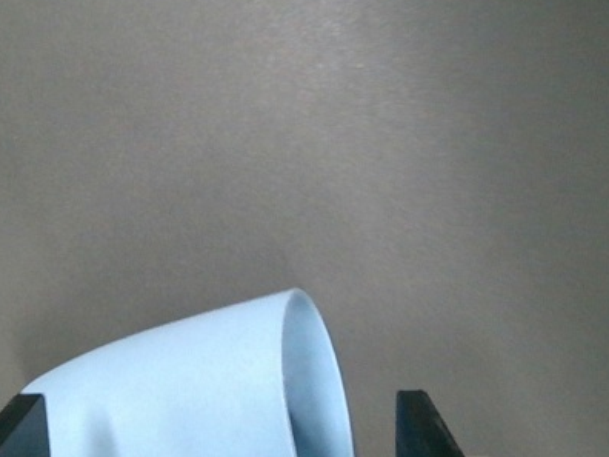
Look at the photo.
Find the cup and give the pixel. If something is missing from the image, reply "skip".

x=212, y=437

